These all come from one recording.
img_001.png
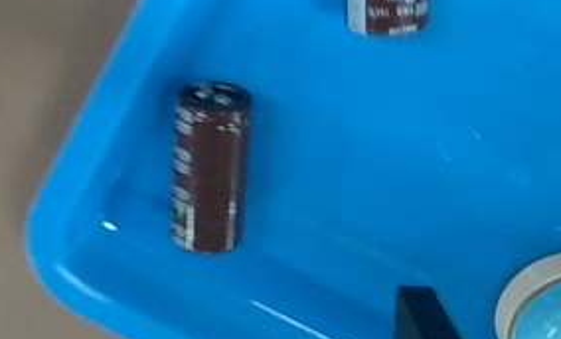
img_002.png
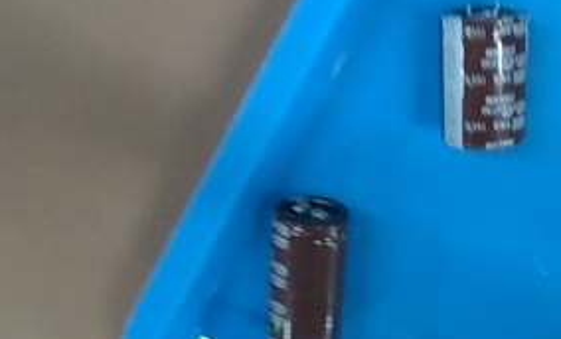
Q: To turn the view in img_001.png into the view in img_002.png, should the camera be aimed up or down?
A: up
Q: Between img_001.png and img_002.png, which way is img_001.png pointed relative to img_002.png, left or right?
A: right
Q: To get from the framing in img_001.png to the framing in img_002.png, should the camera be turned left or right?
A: left
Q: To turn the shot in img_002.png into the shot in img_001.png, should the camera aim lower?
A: yes
